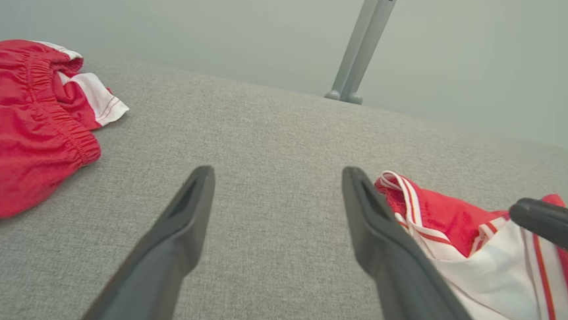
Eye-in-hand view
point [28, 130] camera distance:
0.20m.
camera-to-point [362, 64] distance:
0.76m.
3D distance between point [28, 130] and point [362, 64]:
0.69m.
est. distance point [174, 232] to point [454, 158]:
0.38m.
